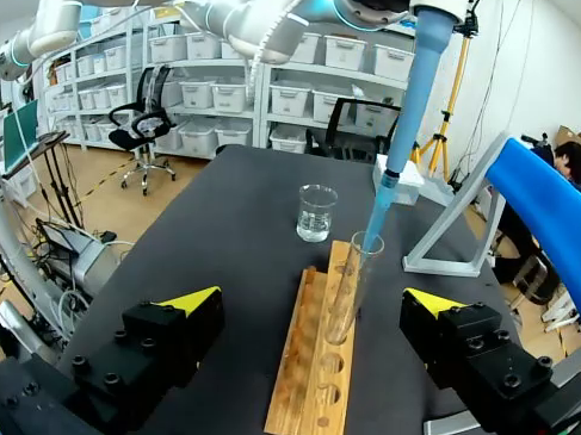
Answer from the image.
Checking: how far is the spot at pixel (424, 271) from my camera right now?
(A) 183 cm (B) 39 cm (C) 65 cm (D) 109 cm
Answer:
B
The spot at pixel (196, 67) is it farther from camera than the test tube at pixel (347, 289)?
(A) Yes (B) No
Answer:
A
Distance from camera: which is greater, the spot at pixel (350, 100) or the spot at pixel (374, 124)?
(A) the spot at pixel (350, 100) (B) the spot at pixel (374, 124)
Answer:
B
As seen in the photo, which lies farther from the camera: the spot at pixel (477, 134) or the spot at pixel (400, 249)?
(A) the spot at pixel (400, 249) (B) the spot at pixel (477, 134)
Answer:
B
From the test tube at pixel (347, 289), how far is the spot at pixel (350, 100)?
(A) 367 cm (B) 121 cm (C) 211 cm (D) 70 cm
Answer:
B
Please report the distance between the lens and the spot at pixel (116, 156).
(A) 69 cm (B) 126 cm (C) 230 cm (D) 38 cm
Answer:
C
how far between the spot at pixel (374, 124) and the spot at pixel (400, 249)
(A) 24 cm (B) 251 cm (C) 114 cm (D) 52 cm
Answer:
C
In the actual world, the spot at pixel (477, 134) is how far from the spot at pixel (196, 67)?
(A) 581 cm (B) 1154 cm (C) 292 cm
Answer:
C
